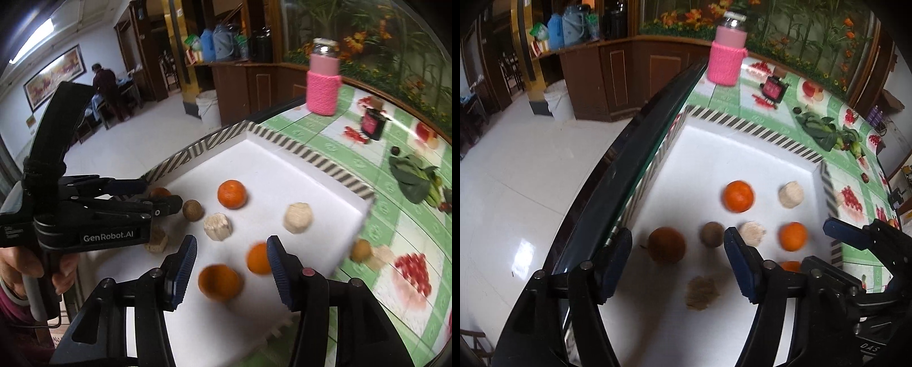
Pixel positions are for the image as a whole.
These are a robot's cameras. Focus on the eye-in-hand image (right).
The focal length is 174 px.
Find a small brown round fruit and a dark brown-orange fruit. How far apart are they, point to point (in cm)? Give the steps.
Small brown round fruit: pixel (712, 234), depth ~ 13.9 cm
Dark brown-orange fruit: pixel (667, 249), depth ~ 12.9 cm
Difference in the image plane ~ 3.8 cm
Depth difference = 13.9 - 12.9 = 1.0 cm
Straight-line distance = sqrt(difference in the image plane**2 + depth difference**2) = sqrt(3.8**2 + 1.0**2) = 3.9 cm
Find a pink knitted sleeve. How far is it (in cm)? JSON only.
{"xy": [727, 60], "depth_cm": 29.6}
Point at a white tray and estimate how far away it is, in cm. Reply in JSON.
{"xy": [714, 147], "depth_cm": 22.2}
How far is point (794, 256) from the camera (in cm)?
14.5
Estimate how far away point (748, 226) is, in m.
0.14
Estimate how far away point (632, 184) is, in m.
0.18
